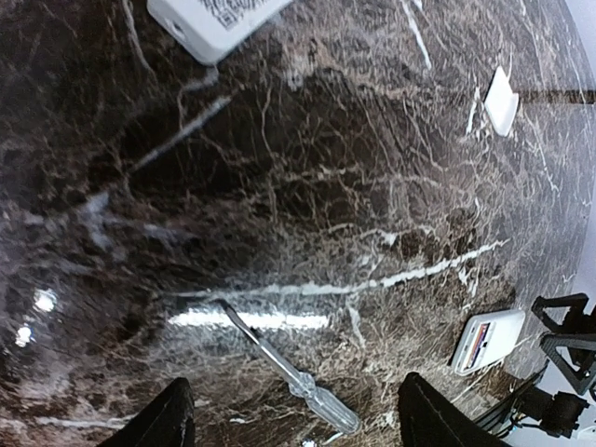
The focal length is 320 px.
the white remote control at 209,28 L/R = Left.
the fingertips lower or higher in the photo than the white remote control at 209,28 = Lower.
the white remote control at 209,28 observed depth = 0.08 m.
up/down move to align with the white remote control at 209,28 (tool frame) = 0.11 m up.
